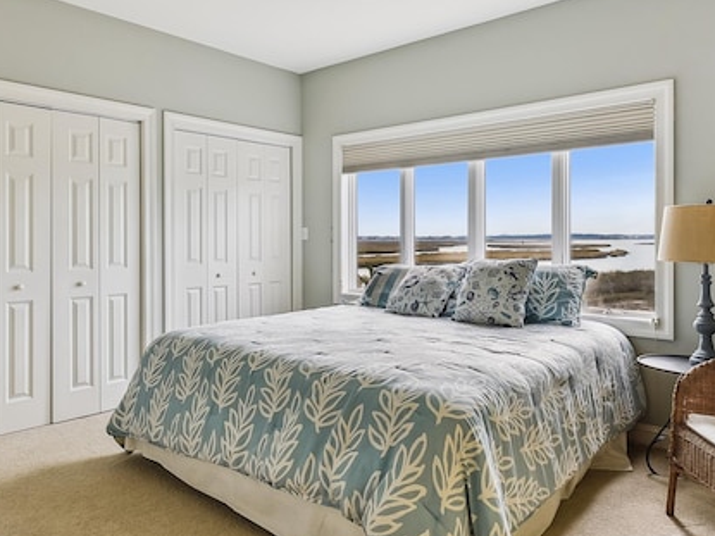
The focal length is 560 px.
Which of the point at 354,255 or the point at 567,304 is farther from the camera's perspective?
the point at 354,255

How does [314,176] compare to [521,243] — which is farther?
[314,176]

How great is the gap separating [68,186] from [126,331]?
41.1 inches

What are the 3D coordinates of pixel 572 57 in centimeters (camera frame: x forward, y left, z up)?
(343, -131, 128)

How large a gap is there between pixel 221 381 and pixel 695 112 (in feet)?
9.11

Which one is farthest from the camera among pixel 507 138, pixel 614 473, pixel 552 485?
pixel 507 138

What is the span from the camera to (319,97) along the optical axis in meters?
4.84

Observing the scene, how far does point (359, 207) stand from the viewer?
480 cm

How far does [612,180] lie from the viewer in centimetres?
347

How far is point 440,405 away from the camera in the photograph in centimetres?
181

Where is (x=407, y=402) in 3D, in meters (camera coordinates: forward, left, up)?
(1.86, -0.16, -0.43)

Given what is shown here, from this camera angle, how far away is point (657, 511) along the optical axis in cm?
250

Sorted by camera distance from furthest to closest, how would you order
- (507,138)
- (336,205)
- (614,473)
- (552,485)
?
(336,205) → (507,138) → (614,473) → (552,485)

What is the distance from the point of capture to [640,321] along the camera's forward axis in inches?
129

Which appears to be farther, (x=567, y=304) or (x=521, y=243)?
(x=521, y=243)

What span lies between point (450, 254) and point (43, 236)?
9.02 feet

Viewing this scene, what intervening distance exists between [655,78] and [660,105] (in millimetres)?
160

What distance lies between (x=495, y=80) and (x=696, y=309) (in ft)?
6.05

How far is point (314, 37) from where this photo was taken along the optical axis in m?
4.04

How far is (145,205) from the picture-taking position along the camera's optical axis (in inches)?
152

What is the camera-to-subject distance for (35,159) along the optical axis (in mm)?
3309

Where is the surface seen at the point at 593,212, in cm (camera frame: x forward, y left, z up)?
(355, -146, 35)

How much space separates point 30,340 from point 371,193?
270 centimetres
